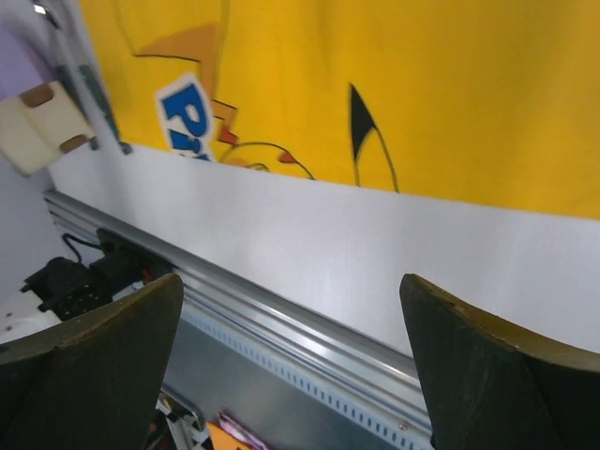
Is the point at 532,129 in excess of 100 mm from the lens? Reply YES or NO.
YES.
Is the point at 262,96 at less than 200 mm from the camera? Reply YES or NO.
NO.
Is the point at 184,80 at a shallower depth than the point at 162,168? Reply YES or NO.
YES.
